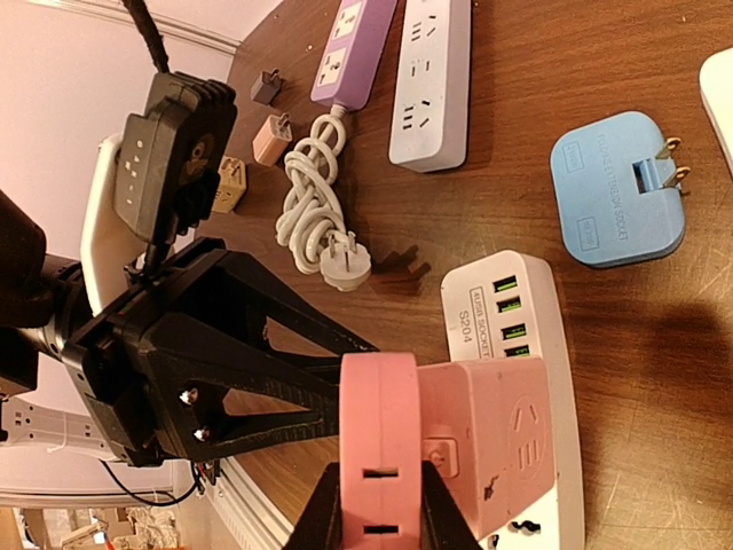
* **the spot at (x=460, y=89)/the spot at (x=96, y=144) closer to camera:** spot at (x=460, y=89)
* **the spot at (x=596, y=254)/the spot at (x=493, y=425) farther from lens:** spot at (x=596, y=254)
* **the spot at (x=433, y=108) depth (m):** 0.22
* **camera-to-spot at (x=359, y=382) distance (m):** 0.08
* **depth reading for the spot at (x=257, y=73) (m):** 0.55
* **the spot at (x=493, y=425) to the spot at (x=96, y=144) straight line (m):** 0.80
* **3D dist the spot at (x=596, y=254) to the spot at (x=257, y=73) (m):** 0.58
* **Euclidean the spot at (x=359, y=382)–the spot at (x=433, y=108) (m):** 0.19
